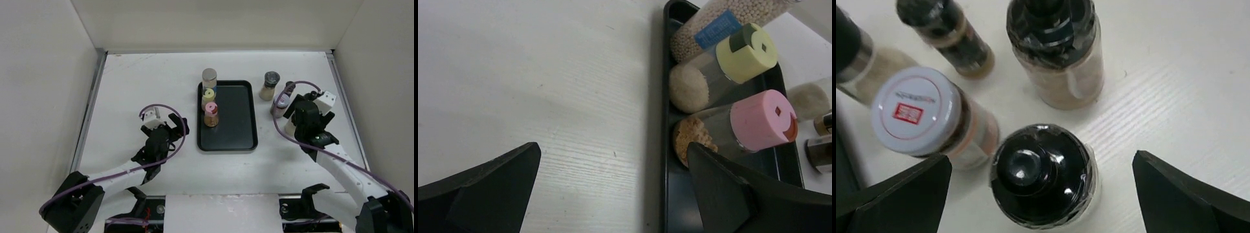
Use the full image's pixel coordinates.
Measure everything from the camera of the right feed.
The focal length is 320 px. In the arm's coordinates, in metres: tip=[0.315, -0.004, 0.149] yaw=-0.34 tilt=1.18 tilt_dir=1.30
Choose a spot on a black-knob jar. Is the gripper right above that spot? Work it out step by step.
Black-knob jar: at (1043, 174)
Going straight down, the gripper lands at: (1040, 160)
Gap right in the picture ≈ 0.001 m
Gap up in the picture ≈ -0.006 m
Picture right, in the arm's axes = (cos(yaw), sin(yaw)) = (cos(-0.34), sin(-0.34)) = (0.943, -0.333)
Picture up, in the arm's axes = (-sin(yaw), cos(yaw)) = (0.333, 0.943)
Move = gap right × picture right + gap up × picture up = 0.001 × (0.943, -0.333) + (-0.006) × (0.333, 0.943) = (-0.001, -0.006) m
Goal = tip + move = (0.315, -0.004) + (-0.001, -0.006) = (0.314, -0.010) m
Length of the move = √((-0.001)² + (-0.006)²) = 0.006 m
Lined up (within 0.02 m)? 0.006 < 0.02, so yes
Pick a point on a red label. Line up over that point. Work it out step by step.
Red label: at (918, 112)
Going straight down, the gripper lands at: (1040, 160)
Gap right in the picture ≈ -0.090 m
Gap up in the picture ≈ 0.041 m
Picture right, in the arm's axes = (cos(yaw), sin(yaw)) = (cos(-0.34), sin(-0.34)) = (0.943, -0.333)
Picture up, in the arm's axes = (-sin(yaw), cos(yaw)) = (0.333, 0.943)
Move = gap right × picture right + gap up × picture up = -0.090 × (0.943, -0.333) + 0.041 × (0.333, 0.943) = (-0.071, 0.069) m
Goal = tip + move = (0.315, -0.004) + (-0.071, 0.069) = (0.244, 0.065) m
Length of the move = √((-0.071)² + 0.069²) = 0.099 m
Lined up to begin with (within 0.02 m)? 0.099 ≥ 0.02, so no
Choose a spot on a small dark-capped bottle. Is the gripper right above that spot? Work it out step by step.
Small dark-capped bottle: at (940, 22)
Going straight down, the gripper lands at: (1040, 160)
Gap right in the picture ≈ -0.081 m
Gap up in the picture ≈ 0.108 m
Picture right, in the arm's axes = (cos(yaw), sin(yaw)) = (cos(-0.34), sin(-0.34)) = (0.943, -0.333)
Picture up, in the arm's axes = (-sin(yaw), cos(yaw)) = (0.333, 0.943)
Move = gap right × picture right + gap up × picture up = -0.081 × (0.943, -0.333) + 0.108 × (0.333, 0.943) = (-0.040, 0.129) m
Goal = tip + move = (0.315, -0.004) + (-0.040, 0.129) = (0.275, 0.125) m
Length of the move = √((-0.040)² + 0.129²) = 0.135 m
Lined up (within 0.02 m)? 0.135 ≥ 0.02, so no
